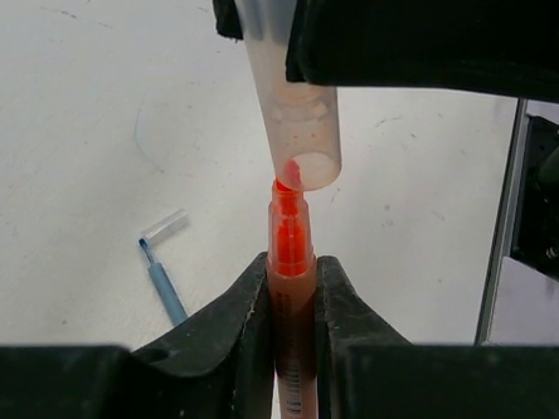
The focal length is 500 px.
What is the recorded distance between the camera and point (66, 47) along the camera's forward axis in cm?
47.6

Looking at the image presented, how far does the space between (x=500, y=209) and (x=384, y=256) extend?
15.3 cm

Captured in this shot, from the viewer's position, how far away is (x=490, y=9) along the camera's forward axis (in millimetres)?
79

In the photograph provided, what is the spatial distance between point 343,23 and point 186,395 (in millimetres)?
47

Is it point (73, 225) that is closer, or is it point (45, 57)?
point (73, 225)

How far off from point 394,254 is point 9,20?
0.418 metres

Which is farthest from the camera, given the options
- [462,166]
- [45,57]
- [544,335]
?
[462,166]

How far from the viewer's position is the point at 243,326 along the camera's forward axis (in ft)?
0.300

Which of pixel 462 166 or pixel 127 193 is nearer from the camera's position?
pixel 127 193

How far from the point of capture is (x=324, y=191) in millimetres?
447

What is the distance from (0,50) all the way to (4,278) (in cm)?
22.3

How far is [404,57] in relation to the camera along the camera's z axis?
0.072m

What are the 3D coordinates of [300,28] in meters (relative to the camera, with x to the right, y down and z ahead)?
(0.003, -0.023, 0.063)

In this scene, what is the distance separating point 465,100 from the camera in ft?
1.800

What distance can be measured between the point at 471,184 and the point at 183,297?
11.87 inches

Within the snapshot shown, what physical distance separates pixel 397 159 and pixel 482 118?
0.135 metres

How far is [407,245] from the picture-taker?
43.4 centimetres

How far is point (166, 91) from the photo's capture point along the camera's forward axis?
1.549 feet

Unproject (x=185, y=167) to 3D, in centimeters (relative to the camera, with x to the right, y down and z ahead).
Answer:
(-8.0, -3.6, 43.2)

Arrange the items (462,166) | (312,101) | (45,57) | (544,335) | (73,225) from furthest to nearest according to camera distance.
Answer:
(462,166), (45,57), (544,335), (73,225), (312,101)

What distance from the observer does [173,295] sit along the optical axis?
0.369m

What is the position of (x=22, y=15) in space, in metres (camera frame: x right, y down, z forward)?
(-0.243, -0.184, 0.485)

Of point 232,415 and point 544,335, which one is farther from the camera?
point 544,335
